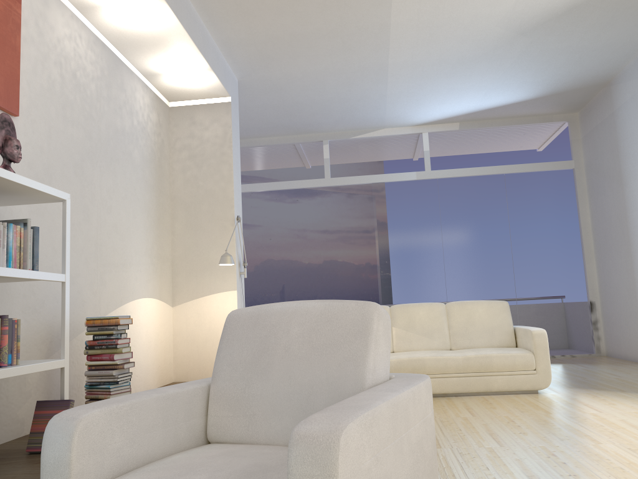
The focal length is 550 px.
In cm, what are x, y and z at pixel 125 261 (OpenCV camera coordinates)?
(-170, 19, 486)

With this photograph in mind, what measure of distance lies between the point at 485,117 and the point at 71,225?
6287 millimetres

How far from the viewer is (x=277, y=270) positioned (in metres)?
13.5

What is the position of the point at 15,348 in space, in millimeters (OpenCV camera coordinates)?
(-1488, 537, 2712)

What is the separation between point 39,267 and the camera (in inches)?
142

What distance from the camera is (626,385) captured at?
5.16 metres

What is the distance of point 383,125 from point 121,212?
4.73 metres

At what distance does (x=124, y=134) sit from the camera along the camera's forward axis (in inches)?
197

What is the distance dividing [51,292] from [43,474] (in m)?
2.46

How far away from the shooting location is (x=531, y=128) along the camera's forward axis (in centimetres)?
867

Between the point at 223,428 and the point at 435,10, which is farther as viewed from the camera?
the point at 435,10

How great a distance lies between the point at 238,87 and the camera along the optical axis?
674cm

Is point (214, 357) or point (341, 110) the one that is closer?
point (214, 357)

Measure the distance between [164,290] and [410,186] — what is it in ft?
14.0

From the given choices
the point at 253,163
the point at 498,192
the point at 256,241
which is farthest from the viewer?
the point at 256,241

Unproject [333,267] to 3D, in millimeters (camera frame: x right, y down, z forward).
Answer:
(368, 744, 14492)

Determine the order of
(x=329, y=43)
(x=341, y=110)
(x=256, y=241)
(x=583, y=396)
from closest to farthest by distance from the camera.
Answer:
(x=583, y=396) → (x=329, y=43) → (x=341, y=110) → (x=256, y=241)

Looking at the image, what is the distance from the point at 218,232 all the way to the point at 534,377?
3.44 m

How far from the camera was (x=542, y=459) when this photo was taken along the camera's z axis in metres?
2.86

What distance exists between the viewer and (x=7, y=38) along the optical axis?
337cm

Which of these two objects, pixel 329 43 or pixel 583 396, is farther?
pixel 329 43

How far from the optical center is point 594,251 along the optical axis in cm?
799

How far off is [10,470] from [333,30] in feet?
15.1
